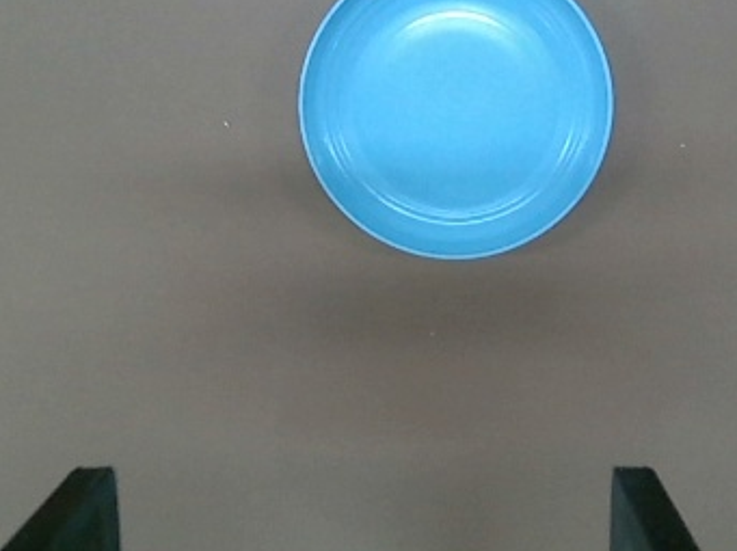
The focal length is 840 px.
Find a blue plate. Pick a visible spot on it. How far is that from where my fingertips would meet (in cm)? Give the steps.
Where the fingertips would meet: at (367, 485), depth ≈ 16.4 cm
Blue plate: at (457, 102), depth ≈ 54.3 cm
Forward = object depth - fingertip depth = 54.3 - 16.4 = 37.9 cm
Right of the fingertips ≈ 3.5 cm
Down from the fingertips ≈ -10.5 cm
Total distance = sqrt(forward^2 + right^2 + down^2) = sqrt(37.9^2 + 3.5^2 + (-10.5)^2) = 39.5 cm
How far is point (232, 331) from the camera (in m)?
0.591
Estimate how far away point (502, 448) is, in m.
0.604
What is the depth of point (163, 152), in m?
0.564
